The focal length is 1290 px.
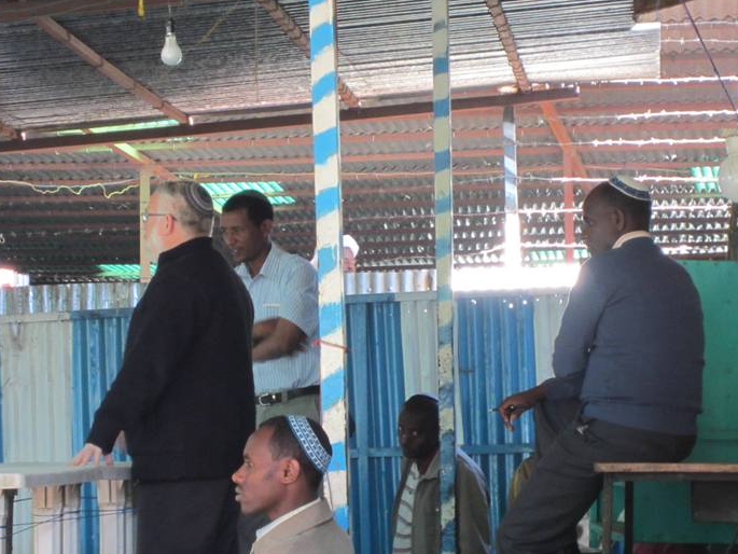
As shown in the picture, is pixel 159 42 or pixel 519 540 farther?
pixel 159 42

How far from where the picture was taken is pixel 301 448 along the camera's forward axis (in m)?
3.75

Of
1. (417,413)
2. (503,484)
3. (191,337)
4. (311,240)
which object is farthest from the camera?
(311,240)

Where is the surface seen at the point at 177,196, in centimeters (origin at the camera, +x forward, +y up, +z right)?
(491, 30, -73)

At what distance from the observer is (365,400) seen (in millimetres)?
8370

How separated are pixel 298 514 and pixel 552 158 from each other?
35.0 feet

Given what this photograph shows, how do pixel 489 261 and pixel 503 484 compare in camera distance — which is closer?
pixel 503 484

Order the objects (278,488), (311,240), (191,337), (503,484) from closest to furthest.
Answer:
(278,488)
(191,337)
(503,484)
(311,240)

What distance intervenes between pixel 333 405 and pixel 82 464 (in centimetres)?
91

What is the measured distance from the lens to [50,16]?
779cm

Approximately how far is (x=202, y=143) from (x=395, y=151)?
2019mm

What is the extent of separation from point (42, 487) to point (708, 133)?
33.5 feet

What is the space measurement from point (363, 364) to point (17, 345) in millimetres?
2416

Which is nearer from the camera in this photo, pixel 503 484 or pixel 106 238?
pixel 503 484

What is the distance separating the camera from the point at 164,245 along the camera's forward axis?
4.92 metres

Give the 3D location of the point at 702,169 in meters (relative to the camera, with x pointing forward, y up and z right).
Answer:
(14.10, 1.17, 3.64)

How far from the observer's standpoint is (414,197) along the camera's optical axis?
587 inches

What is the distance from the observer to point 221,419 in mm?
4745

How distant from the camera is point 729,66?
12772 mm

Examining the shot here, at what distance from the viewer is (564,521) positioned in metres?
5.36

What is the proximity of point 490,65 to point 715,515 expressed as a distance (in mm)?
4937

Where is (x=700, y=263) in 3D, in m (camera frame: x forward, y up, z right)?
(6.12, 0.06, 1.57)

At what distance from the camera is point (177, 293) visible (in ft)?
15.5
